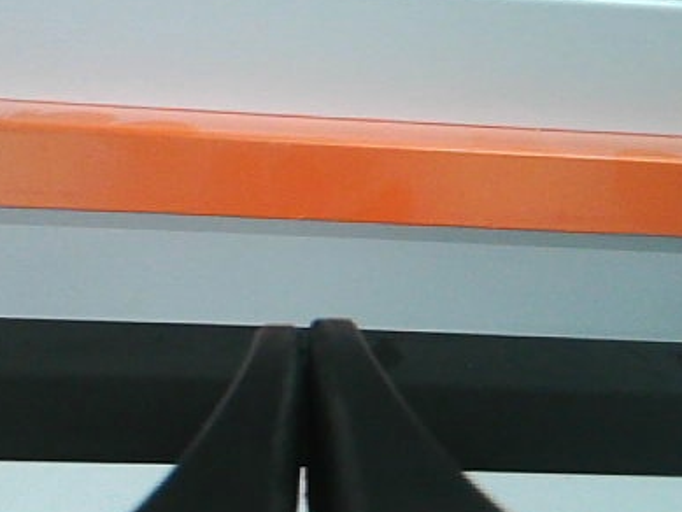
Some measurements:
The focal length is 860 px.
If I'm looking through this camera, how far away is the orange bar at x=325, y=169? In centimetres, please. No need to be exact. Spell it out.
twenty-one centimetres
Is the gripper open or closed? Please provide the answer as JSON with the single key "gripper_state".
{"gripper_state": "closed"}
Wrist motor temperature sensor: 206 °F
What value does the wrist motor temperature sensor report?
206 °F
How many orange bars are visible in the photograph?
One orange bar
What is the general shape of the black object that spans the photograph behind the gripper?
A long, straight band
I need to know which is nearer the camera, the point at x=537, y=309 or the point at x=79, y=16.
the point at x=79, y=16
